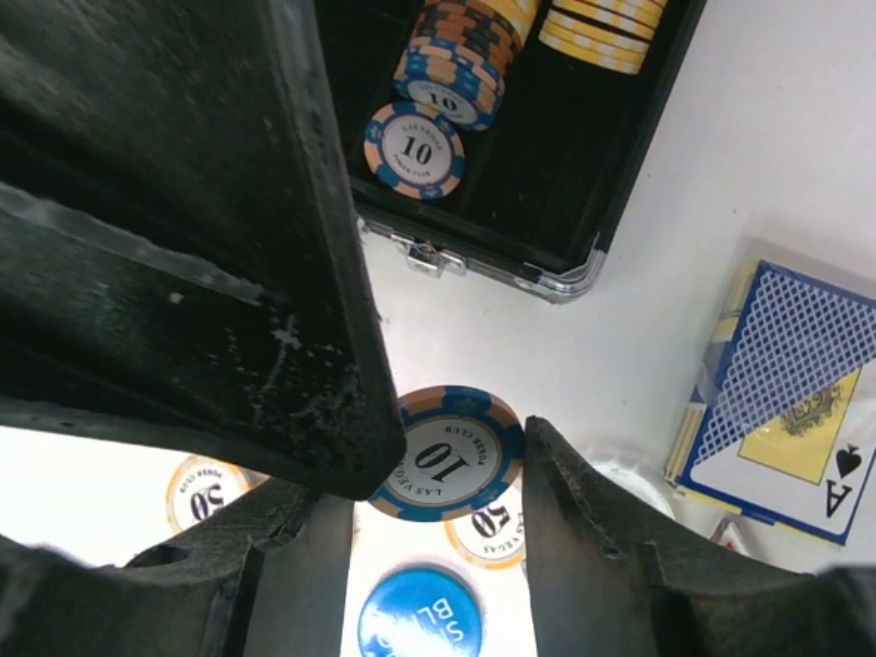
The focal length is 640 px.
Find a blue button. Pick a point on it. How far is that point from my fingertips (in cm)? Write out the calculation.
Where the fingertips would meet: pixel (441, 428), depth ≈ 14.9 cm
Blue button: pixel (418, 629), depth ≈ 25.6 cm
Ahead = object depth − fingertip depth = 25.6 − 14.9 = 10.7 cm
Right of the fingertips ≈ -1.0 cm
Down from the fingertips ≈ 9.3 cm
Total distance = √(ahead² + right² + down²) = √(10.7² + (-1.0)² + 9.3²) = 14.2 cm
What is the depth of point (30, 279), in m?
0.07
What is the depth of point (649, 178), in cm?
26.1
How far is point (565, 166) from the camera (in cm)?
25.4
